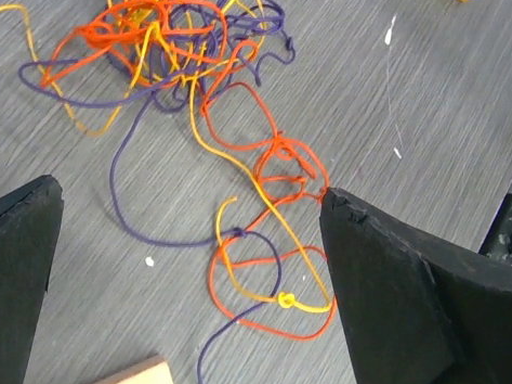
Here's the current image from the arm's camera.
Check whether the knot at (286,299) sits less than 0.25 meters away from the jaw tips. (Y/N) Y
